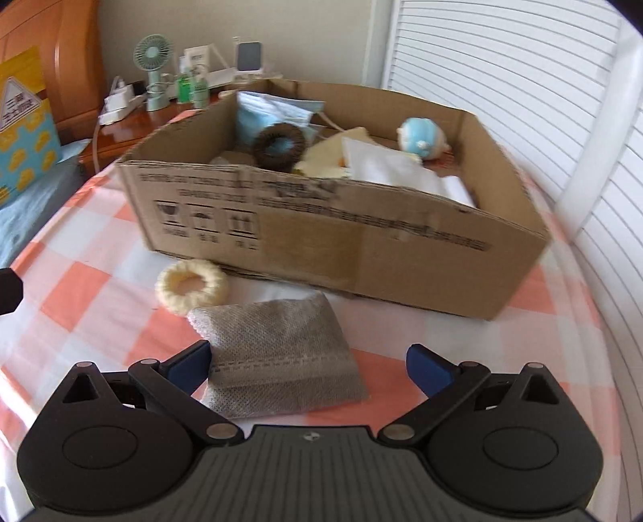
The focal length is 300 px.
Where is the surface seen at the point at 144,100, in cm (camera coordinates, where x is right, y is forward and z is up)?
(-47.3, 64.5, 49.8)

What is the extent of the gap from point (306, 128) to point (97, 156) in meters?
0.521

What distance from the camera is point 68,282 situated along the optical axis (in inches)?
7.21

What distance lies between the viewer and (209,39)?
25.51 inches

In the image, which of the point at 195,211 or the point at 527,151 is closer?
the point at 195,211

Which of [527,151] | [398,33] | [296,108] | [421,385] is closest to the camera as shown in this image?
[421,385]

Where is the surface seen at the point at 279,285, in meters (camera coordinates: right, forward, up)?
(-0.020, 0.189, -0.006)

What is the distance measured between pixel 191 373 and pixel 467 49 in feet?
2.247

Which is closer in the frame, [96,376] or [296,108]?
[96,376]

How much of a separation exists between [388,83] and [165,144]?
2.849 ft

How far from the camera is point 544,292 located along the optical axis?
0.190 metres

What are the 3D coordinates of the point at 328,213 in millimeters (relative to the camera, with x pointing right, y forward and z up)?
(8, 141, 30)

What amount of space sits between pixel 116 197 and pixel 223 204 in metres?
0.188

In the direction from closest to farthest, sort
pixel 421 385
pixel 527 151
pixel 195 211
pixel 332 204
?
pixel 421 385 < pixel 332 204 < pixel 195 211 < pixel 527 151

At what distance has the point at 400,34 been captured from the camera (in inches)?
25.12

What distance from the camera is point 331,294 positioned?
18.6 cm

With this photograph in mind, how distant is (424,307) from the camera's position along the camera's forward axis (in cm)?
17.4

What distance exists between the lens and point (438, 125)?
0.986 feet

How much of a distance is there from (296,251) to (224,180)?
5.5 centimetres

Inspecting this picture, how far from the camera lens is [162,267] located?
198 millimetres

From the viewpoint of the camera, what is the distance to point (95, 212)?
0.238 m

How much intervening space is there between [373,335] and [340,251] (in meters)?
0.053

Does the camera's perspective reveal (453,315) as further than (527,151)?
No
